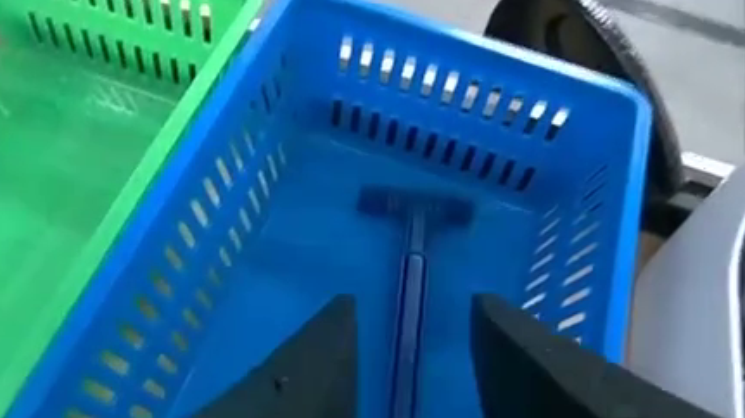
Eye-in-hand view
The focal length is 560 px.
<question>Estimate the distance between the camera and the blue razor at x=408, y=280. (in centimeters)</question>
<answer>18.0</answer>
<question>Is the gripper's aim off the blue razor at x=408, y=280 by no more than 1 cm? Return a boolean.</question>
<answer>False</answer>
